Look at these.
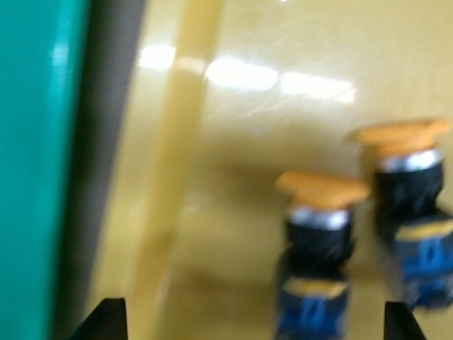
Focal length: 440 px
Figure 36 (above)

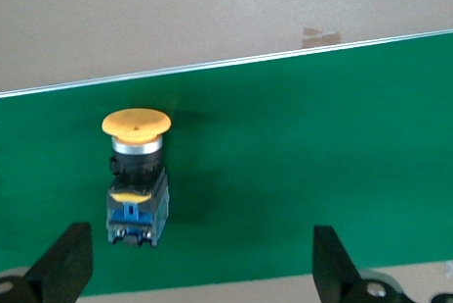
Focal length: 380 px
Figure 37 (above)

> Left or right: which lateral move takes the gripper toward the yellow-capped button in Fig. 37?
left
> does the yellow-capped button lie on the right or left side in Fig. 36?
right
